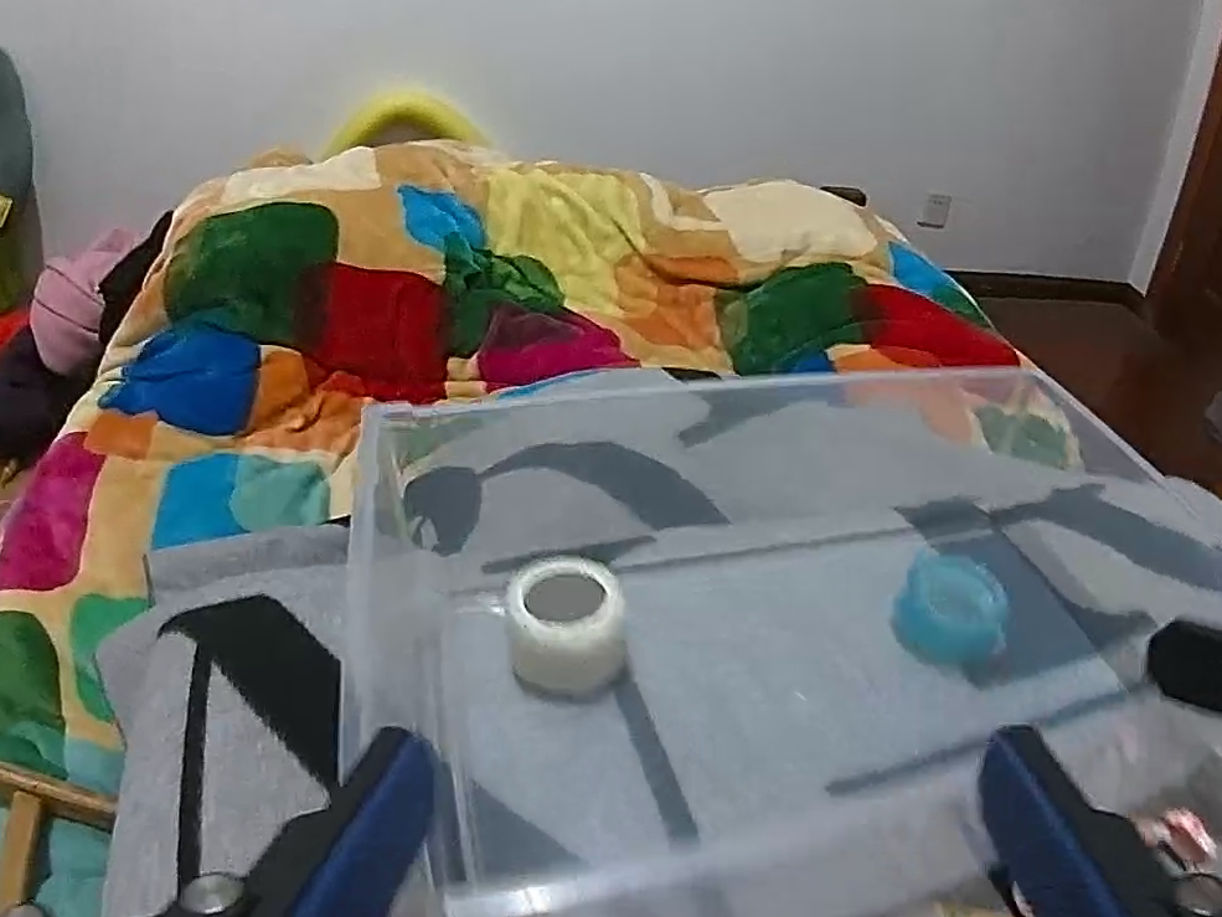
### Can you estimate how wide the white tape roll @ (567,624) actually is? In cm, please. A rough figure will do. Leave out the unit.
4

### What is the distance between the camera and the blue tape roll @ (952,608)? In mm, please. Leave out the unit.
256

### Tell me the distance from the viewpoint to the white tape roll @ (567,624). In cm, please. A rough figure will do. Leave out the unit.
23

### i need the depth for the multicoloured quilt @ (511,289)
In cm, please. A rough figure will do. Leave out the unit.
69

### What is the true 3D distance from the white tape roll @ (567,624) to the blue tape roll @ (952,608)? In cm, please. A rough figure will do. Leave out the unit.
13

